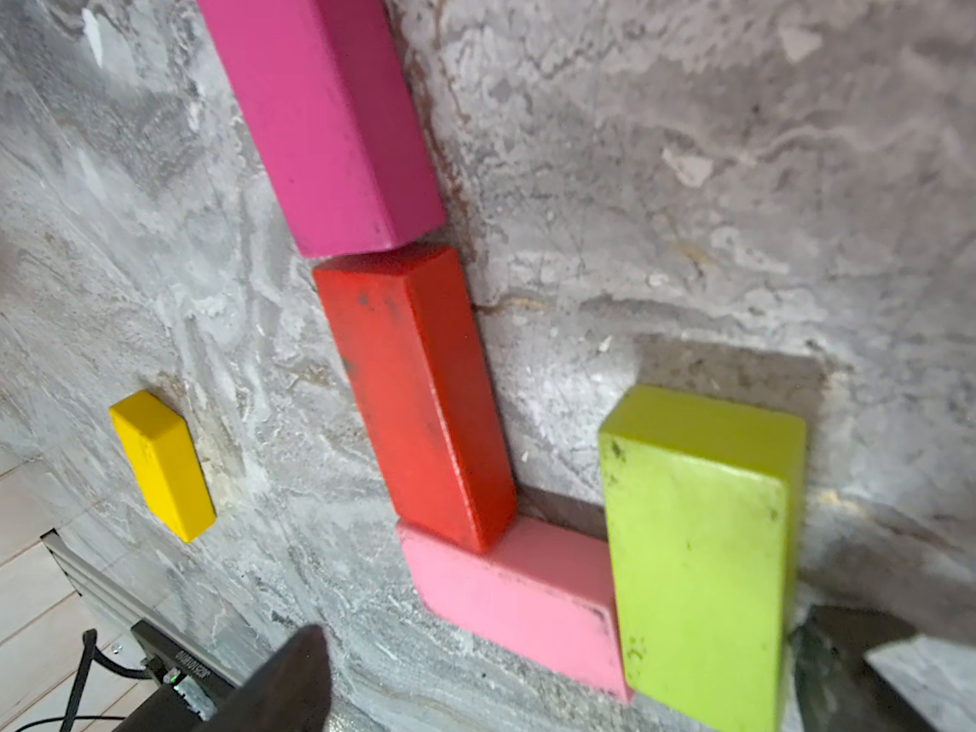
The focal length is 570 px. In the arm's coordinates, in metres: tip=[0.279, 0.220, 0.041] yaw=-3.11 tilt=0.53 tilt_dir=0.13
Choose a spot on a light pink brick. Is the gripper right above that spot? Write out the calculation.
Light pink brick: at (518, 600)
Going straight down, the gripper lands at: (613, 587)
Gap right in the image ≈ -0.023 m
Gap up in the image ≈ -0.017 m
Image right, in the arm's axes = (cos(yaw), sin(yaw)) = (cos(-3.11), sin(-3.11)) = (-1.000, -0.032)
Image up, in the arm's axes = (-sin(yaw), cos(yaw)) = (0.032, -1.000)
Move = gap right · image right + gap up · image up = -0.023 · (-1.000, -0.032) + (-0.017) · (0.032, -1.000) = (0.022, 0.018) m
Goal = tip + move = (0.279, 0.220) + (0.022, 0.018) = (0.301, 0.238) m
Distance to move = √(0.022² + 0.018²) = 0.028 m
Lined up (within 0.02 m)? 0.028 ≥ 0.02, so no
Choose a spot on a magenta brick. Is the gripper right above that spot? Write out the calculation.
Magenta brick: at (305, 51)
Going straight down, the gripper lands at: (613, 587)
Gap right in the image ≈ -0.054 m
Gap up in the image ≈ 0.083 m
Image right, in the arm's axes = (cos(yaw), sin(yaw)) = (cos(-3.11), sin(-3.11)) = (-1.000, -0.032)
Image up, in the arm's axes = (-sin(yaw), cos(yaw)) = (0.032, -1.000)
Move = gap right · image right + gap up · image up = -0.054 · (-1.000, -0.032) + 0.083 · (0.032, -1.000) = (0.057, -0.081) m
Goal = tip + move = (0.279, 0.220) + (0.057, -0.081) = (0.336, 0.139) m
Distance to move = √(0.057² + (-0.081)²) = 0.099 m
Lined up (within 0.02 m)? 0.099 ≥ 0.02, so no
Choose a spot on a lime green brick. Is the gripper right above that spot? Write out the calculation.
Lime green brick: at (696, 565)
Going straight down, the gripper lands at: (613, 587)
Gap right in the image ≈ 0.014 m
Gap up in the image ≈ 0.015 m
Image right, in the arm's axes = (cos(yaw), sin(yaw)) = (cos(-3.11), sin(-3.11)) = (-1.000, -0.032)
Image up, in the arm's axes = (-sin(yaw), cos(yaw)) = (0.032, -1.000)
Move = gap right · image right + gap up · image up = 0.014 · (-1.000, -0.032) + 0.015 · (0.032, -1.000) = (-0.014, -0.015) m
Goal = tip + move = (0.279, 0.220) + (-0.014, -0.015) = (0.265, 0.205) m
Distance to move = √((-0.014)² + (-0.015)²) = 0.021 m
Lined up (within 0.02 m)? 0.021 ≥ 0.02, so no
